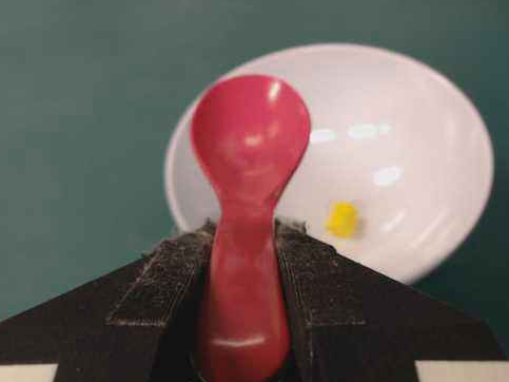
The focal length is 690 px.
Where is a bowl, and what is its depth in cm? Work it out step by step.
Pixel: (400, 151)
Edge pixels: (306, 222), (404, 56)
Size in pixels = √((404 − 306)² + (222 − 56)²) = 193 px
Real size ≈ 10.1 cm
Distance from the camera = focal length × real size / size in pixels = 690 × 10.1 / 193 = 36.1 cm
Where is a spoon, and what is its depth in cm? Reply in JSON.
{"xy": [236, 342], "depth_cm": 11.1}
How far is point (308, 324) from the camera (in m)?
0.10
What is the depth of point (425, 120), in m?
0.36
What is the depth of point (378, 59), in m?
0.37
